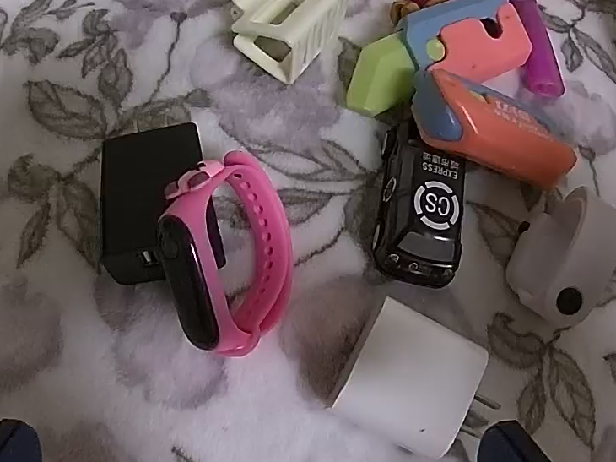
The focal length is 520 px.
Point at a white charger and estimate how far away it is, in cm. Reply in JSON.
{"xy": [411, 381], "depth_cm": 15.6}
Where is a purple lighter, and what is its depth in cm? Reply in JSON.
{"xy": [537, 46], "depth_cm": 22.0}
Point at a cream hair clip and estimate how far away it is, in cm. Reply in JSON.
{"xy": [288, 21], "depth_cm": 19.8}
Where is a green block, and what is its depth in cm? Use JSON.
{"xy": [381, 76], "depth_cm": 20.3}
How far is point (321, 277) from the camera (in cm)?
19.5
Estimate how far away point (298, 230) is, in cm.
20.1
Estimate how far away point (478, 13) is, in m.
0.204
